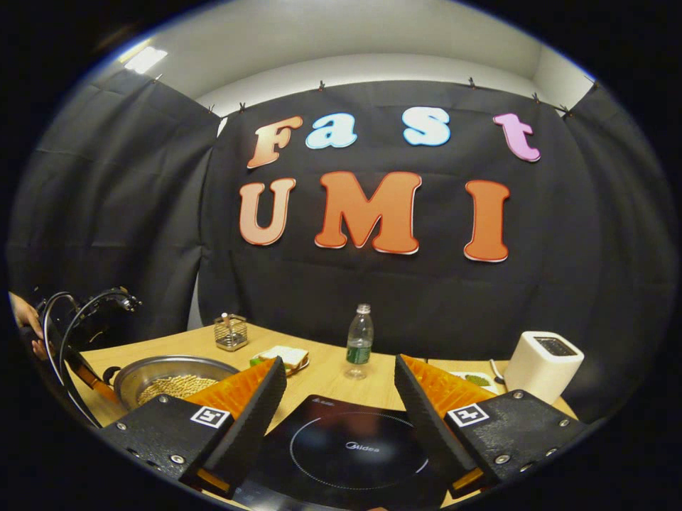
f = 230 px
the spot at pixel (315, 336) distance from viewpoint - 83.2 centimeters.
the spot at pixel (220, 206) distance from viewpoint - 91.0 centimeters.
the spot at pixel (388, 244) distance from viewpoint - 71.0 centimeters.
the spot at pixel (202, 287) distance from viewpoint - 95.5 centimeters.
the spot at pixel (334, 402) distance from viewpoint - 33.5 centimeters.
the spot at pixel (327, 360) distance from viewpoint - 61.6 centimeters.
